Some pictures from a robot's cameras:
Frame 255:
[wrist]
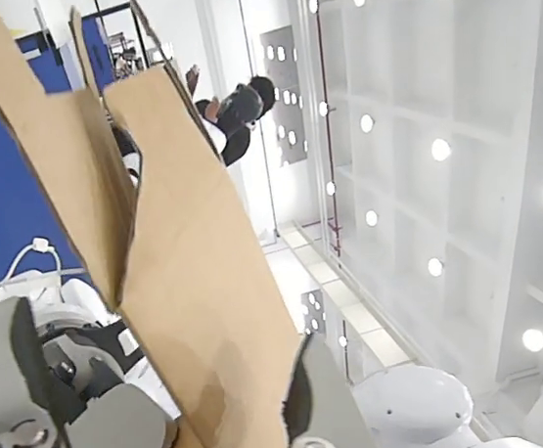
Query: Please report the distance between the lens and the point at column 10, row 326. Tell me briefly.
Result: The depth is 0.10 metres.
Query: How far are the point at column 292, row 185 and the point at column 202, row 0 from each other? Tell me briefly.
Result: Best guess: 2.80 metres.
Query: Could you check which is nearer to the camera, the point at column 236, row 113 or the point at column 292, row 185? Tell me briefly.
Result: Going with the point at column 236, row 113.
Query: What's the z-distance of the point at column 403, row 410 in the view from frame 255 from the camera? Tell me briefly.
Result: 0.53 metres or so.
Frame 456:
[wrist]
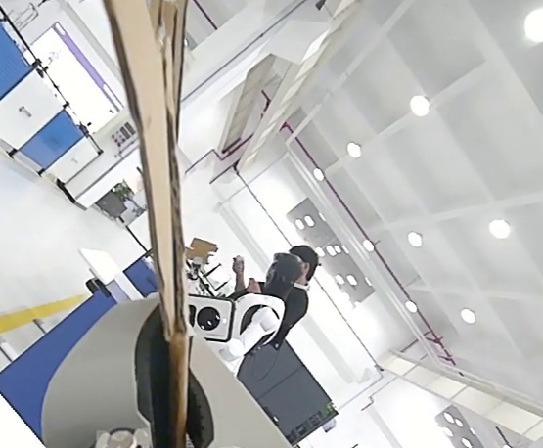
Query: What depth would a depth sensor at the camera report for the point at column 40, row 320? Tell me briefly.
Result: The point at column 40, row 320 sits about 2.92 metres away.
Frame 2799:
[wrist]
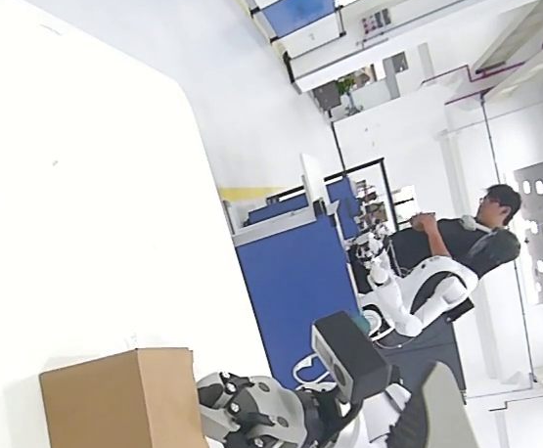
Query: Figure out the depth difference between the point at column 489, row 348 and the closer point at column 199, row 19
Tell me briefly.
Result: The point at column 489, row 348 sits 2.68 metres further back.
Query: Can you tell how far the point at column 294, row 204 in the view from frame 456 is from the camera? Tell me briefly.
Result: 7.65 metres or so.
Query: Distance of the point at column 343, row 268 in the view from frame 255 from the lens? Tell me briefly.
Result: Its depth is about 7.85 metres.
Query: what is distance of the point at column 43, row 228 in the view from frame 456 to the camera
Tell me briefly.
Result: Around 4.76 metres.
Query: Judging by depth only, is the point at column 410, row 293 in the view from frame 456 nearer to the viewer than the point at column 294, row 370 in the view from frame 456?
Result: Nope.
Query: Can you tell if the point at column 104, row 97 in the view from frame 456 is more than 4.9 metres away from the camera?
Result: Yep.
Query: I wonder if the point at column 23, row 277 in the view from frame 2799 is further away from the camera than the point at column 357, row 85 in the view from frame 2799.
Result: Nope.
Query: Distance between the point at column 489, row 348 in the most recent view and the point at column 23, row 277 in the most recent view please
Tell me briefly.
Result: approx 7.46 metres
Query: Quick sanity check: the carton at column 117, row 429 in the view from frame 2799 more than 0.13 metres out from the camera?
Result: Yep.
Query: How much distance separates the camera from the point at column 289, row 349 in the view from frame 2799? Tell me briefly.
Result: Roughly 1.35 metres from the viewpoint.
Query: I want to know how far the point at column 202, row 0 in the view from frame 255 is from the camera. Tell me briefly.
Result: It's about 7.04 metres away.
